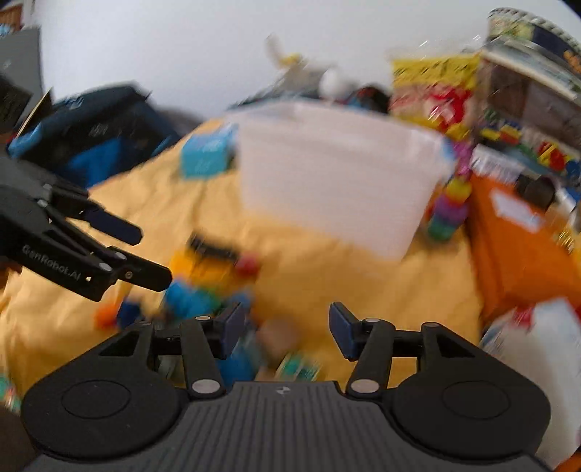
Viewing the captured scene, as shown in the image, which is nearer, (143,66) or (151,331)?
(151,331)

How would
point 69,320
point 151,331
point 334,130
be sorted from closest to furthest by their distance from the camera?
point 151,331 < point 69,320 < point 334,130

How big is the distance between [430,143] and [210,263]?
32.9 centimetres

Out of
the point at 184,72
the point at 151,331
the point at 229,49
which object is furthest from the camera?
the point at 184,72

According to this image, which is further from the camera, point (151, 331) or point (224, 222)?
point (224, 222)

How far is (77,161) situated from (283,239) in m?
0.658

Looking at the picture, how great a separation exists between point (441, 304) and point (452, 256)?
0.101 meters

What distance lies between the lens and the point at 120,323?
19.6 cm

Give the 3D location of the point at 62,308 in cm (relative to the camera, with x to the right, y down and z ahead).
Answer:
(-24.7, 7.1, 21.2)

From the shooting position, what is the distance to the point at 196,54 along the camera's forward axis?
752 millimetres

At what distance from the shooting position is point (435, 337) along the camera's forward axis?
0.255 ft

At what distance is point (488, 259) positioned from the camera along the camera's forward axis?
277mm

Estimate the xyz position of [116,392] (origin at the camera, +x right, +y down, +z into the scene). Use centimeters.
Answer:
(-3.7, 3.2, 4.3)

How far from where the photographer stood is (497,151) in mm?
384

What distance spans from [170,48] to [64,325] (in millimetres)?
1007

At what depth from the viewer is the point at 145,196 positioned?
0.375 meters

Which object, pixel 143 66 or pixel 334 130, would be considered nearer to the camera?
pixel 334 130

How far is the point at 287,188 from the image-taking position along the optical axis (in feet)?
1.045

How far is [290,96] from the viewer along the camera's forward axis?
65.5 centimetres

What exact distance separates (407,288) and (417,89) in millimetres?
485

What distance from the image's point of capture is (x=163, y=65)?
0.798 m

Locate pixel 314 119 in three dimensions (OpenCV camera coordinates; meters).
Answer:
(0.041, -0.198, 0.397)

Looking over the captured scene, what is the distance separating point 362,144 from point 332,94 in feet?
1.556
